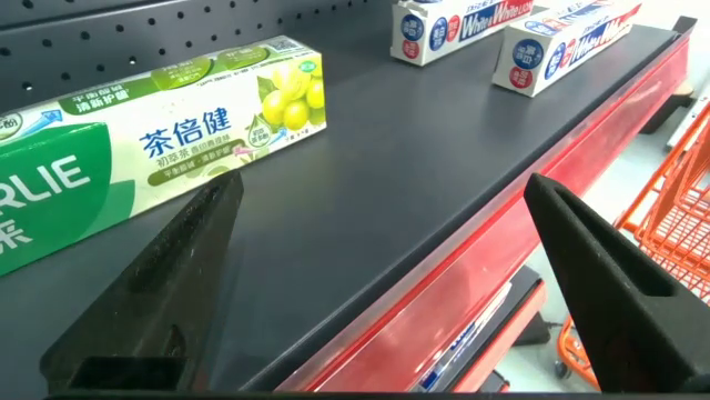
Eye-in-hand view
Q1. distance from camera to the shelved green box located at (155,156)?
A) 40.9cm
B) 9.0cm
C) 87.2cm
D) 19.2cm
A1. D) 19.2cm

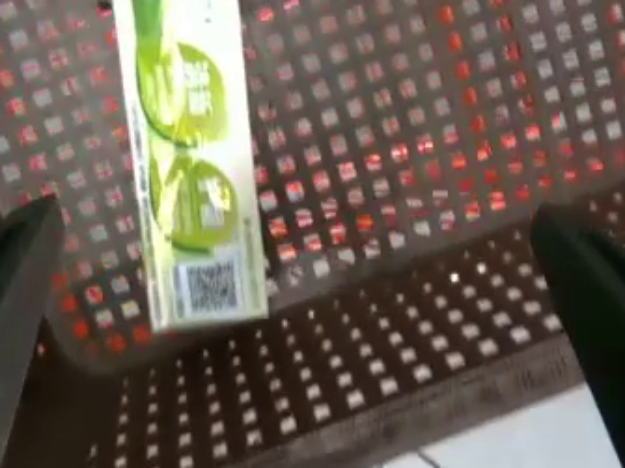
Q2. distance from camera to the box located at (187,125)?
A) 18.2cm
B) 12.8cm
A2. A) 18.2cm

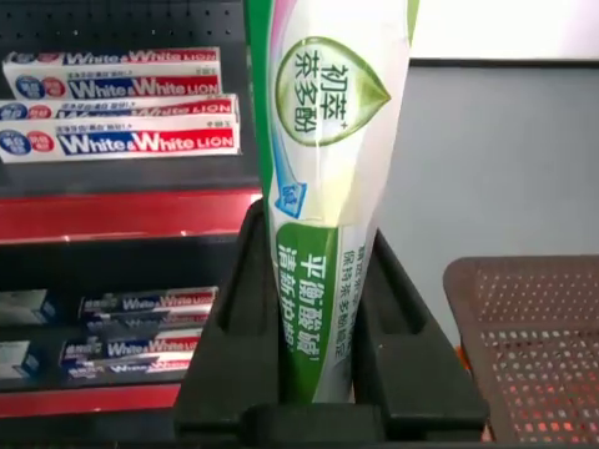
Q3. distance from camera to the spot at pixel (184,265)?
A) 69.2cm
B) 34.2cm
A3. A) 69.2cm

